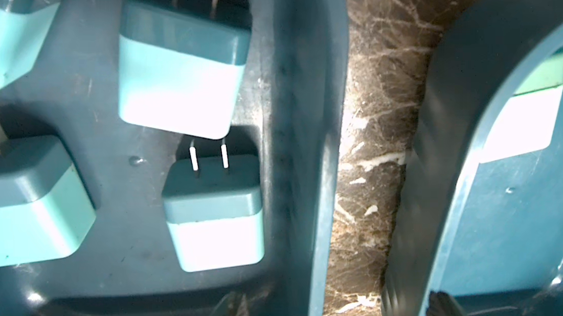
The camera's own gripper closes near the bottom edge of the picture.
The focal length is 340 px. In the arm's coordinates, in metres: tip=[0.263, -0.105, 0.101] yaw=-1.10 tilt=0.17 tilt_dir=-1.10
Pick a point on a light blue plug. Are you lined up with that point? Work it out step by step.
Light blue plug: at (7, 197)
Where the gripper would land: (323, 247)
Error right in the picture: about -0.115 m
Error up in the picture: about 0.003 m
Picture right, in the arm's axes = (cos(yaw), sin(yaw)) = (cos(-1.10), sin(-1.10)) = (0.454, -0.891)
Picture up, in the arm's axes = (-sin(yaw), cos(yaw)) = (0.891, 0.454)
Move = error right * picture right + error up * picture up = -0.115 * (0.454, -0.891) + 0.003 * (0.891, 0.454) = (-0.050, 0.104) m
New position = tip + move = (0.263, -0.105) + (-0.050, 0.104) = (0.213, -0.001) m
Length of the move = sqrt((-0.050)^2 + 0.104^2) = 0.115 m
Lined up (within 0.02 m)? 0.115 >= 0.02, so no
